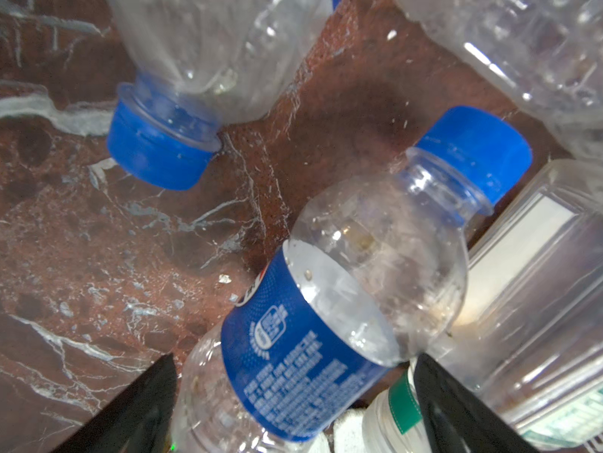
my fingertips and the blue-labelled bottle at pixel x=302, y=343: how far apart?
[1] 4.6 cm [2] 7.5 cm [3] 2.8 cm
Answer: 3
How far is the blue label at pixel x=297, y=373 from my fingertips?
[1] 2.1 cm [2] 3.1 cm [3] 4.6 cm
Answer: 1
